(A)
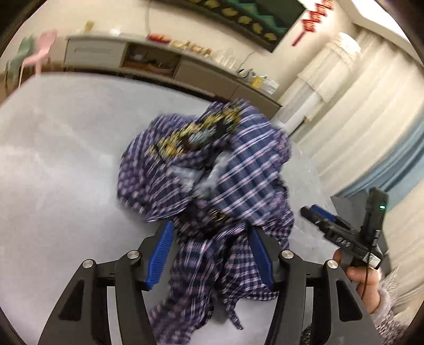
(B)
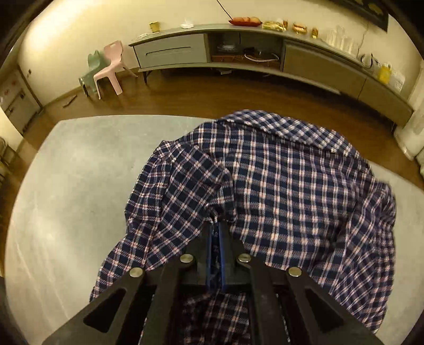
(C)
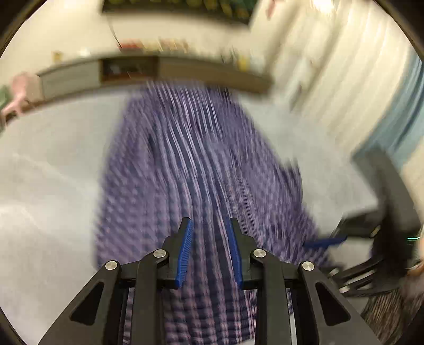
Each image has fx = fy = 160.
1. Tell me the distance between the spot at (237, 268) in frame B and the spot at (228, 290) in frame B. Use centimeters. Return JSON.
{"value_cm": 1.3}
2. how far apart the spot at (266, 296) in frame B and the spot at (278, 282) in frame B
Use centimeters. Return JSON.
{"value_cm": 1.6}
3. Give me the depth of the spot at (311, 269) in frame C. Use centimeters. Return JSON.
{"value_cm": 6.1}
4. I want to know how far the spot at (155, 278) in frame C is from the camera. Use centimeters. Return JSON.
{"value_cm": 6.0}
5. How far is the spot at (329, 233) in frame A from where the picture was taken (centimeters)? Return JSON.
{"value_cm": 18.2}
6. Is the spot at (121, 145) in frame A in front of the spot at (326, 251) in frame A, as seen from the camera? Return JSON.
{"value": true}
